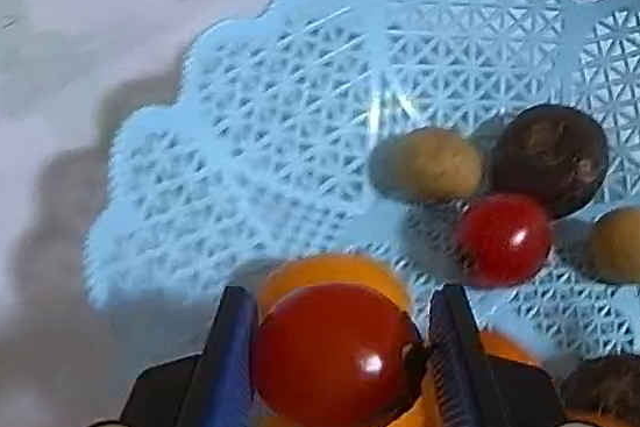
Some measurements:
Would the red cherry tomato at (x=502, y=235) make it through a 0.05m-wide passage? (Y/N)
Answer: Y
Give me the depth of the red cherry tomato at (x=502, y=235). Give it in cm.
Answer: Approx. 20.1cm
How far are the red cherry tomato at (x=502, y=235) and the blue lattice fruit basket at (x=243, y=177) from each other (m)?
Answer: Approx. 0.080m
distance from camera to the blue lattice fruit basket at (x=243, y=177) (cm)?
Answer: Approx. 22.0cm
